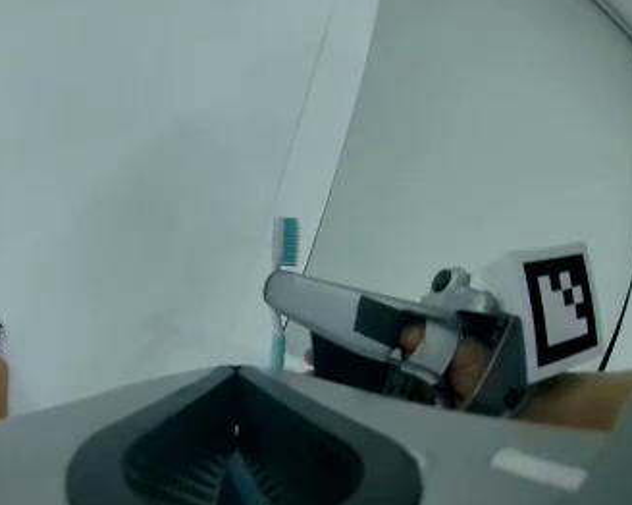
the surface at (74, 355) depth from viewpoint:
49.0 centimeters
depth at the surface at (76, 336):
48.6 centimeters
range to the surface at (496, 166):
81.9 centimeters
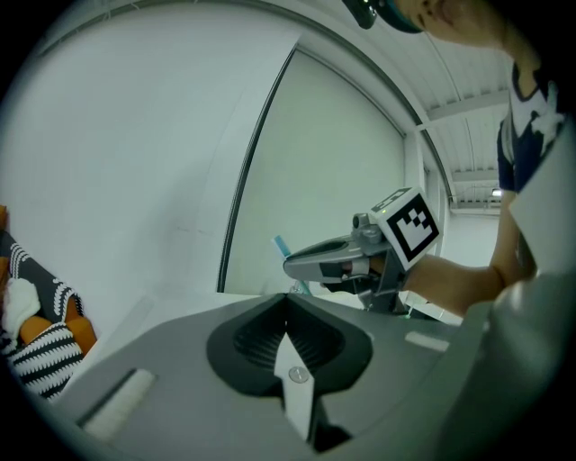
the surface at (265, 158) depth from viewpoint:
60.0 centimeters
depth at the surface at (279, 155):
62.8 centimeters
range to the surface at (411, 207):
10.5 centimeters
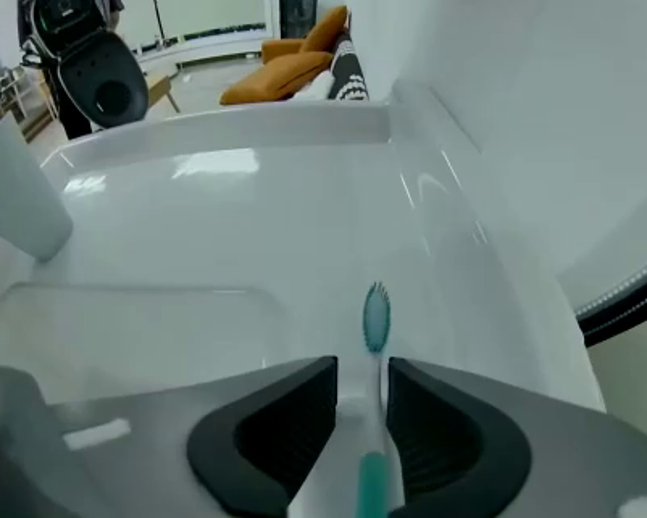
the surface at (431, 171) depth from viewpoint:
15.6 centimeters
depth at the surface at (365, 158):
21.9 centimeters
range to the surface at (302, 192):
20.3 centimeters
